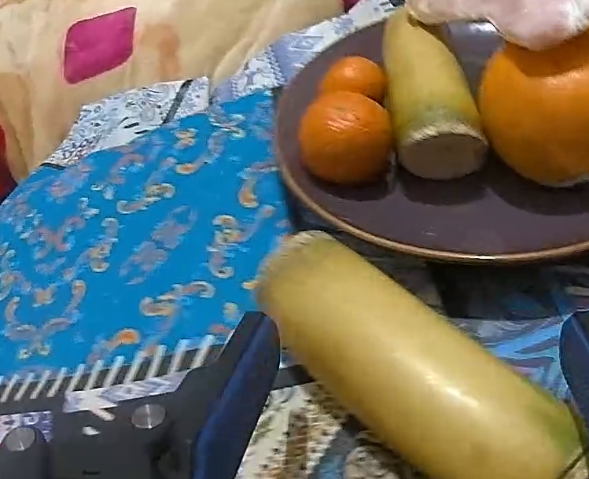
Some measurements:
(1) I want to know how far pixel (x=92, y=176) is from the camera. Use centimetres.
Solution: 25.6 centimetres.
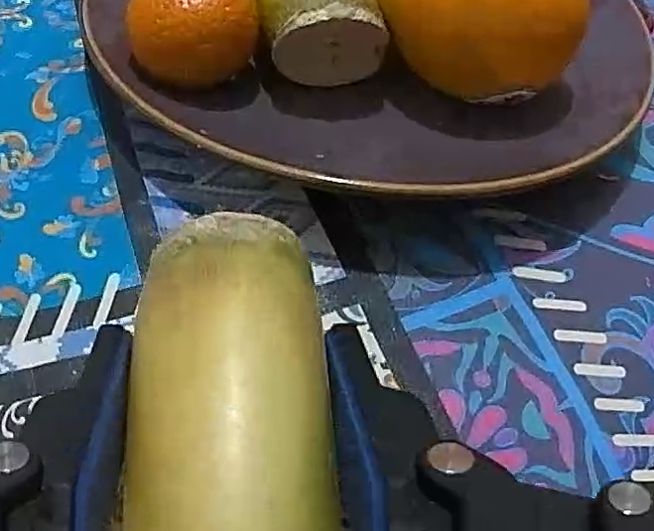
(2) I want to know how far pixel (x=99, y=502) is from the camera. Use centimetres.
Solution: 7.8 centimetres.
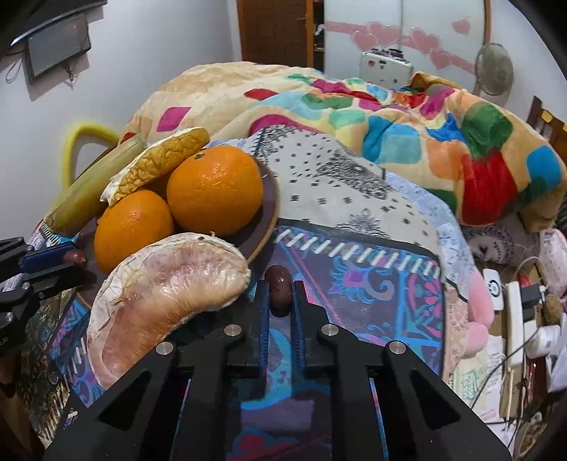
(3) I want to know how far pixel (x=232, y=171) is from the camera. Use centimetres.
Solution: 12.2 centimetres.
